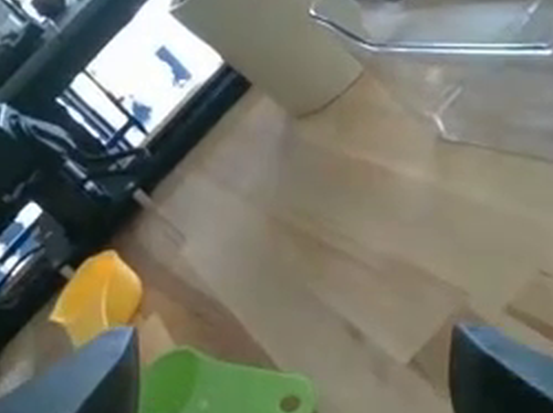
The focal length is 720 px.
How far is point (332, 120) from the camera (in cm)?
56.0
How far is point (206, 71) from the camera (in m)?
0.827
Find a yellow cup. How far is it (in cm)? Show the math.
Location: (94, 292)
Edge pixels: (65, 331), (134, 269)
Apparent size = sqrt((134 - 65)^2 + (331 - 269)^2) = 93 px
Real size: about 7.6 cm
Depth = focal length * real size / apparent size = 720 * 7.6 / 93 = 58.8 cm
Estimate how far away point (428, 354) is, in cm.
32.2
